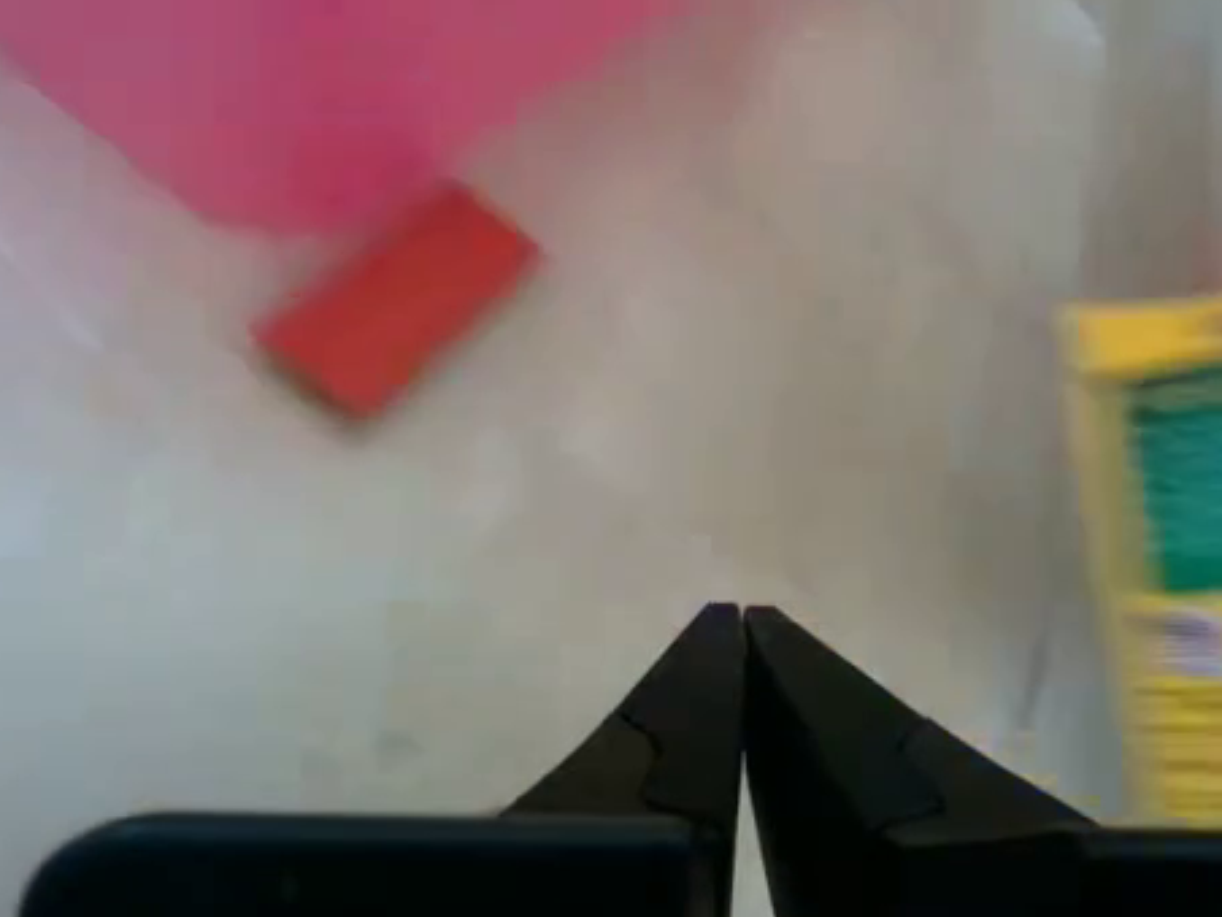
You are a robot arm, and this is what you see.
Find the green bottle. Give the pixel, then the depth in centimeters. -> green bottle not visible
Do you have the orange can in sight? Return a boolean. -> false
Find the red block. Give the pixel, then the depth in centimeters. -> [396, 298], 14.5 cm
